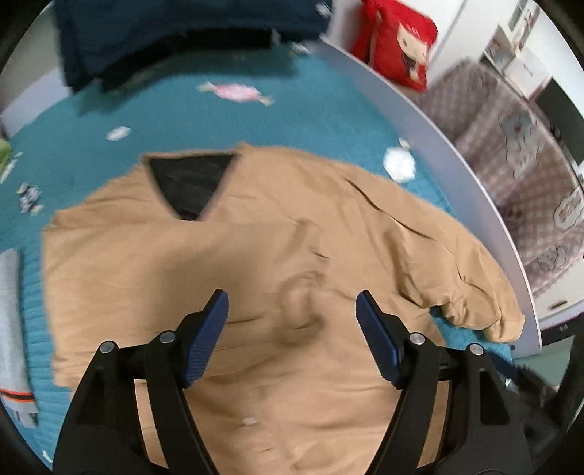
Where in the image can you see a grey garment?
[11, 322]

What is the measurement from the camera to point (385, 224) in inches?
10.02

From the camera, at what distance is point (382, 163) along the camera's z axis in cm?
34.7

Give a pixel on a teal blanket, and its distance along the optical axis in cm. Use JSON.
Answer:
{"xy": [204, 109], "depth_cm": 34.5}

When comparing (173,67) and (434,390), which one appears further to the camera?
(173,67)

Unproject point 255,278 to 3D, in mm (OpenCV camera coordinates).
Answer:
(-33, 40, 198)

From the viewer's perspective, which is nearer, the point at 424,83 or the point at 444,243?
the point at 444,243

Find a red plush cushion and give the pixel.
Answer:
[401,40]

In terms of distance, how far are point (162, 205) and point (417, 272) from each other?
0.937 feet

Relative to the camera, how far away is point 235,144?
1.021 ft

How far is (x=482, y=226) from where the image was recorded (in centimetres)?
29.1

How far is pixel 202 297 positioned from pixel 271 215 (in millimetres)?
109

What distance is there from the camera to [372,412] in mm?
155

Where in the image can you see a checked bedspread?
[518,164]

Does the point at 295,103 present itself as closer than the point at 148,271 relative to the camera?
No

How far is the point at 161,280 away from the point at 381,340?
7.61 inches

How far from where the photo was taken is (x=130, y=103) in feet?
1.089

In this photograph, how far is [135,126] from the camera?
0.303 metres

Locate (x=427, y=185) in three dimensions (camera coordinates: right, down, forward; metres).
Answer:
(0.244, -0.089, 0.344)

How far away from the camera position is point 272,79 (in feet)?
1.405

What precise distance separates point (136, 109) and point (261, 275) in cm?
43.9

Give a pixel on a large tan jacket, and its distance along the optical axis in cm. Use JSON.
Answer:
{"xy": [233, 263], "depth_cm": 20.2}

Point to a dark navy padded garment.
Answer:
[175,33]
